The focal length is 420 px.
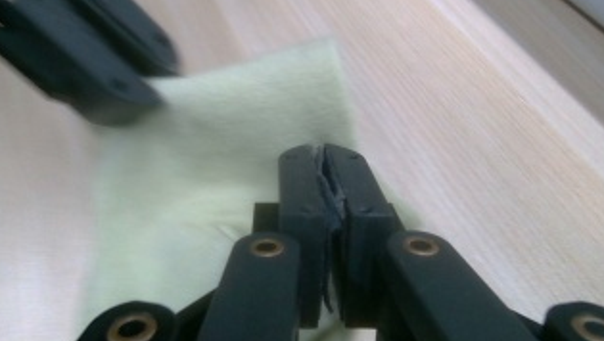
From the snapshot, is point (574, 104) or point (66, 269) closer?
point (66, 269)

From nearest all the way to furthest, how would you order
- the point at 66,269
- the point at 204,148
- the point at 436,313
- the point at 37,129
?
1. the point at 436,313
2. the point at 204,148
3. the point at 66,269
4. the point at 37,129

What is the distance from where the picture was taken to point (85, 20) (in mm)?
102

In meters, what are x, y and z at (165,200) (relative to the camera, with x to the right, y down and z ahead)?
(-0.037, 0.008, 0.110)

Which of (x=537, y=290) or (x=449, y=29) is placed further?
(x=449, y=29)

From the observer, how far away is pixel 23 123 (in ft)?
0.495

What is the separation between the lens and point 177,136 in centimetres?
10.5

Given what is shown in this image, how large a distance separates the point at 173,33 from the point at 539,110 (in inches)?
5.66

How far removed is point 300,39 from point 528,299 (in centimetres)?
11.9

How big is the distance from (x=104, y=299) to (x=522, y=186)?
13.2 cm

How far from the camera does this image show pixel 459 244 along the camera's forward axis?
130mm

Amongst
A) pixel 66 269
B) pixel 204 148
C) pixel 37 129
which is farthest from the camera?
pixel 37 129

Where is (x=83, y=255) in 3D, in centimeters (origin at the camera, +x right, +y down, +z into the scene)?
(-6.9, 2.7, 12.9)

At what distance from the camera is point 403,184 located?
0.139 metres

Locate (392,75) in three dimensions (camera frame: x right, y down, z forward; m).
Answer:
(0.034, -0.036, 0.158)

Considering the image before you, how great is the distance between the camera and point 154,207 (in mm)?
111

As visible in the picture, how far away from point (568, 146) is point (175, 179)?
5.06 inches

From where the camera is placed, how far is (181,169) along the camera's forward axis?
0.352ft

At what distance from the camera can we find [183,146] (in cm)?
10.6

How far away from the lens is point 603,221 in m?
0.133

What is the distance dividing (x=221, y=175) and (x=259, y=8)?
9.8 cm

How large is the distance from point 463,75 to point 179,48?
112 mm
